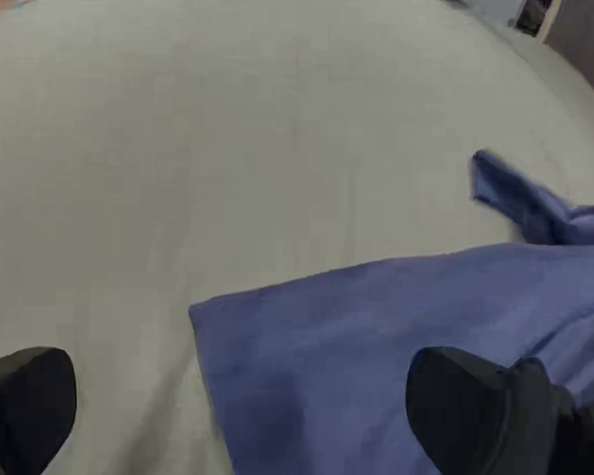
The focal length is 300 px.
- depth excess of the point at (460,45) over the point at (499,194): 180 millimeters.
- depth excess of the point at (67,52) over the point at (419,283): 86 millimeters.
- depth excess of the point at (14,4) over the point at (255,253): 219 millimeters.
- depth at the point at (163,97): 251 millimeters.
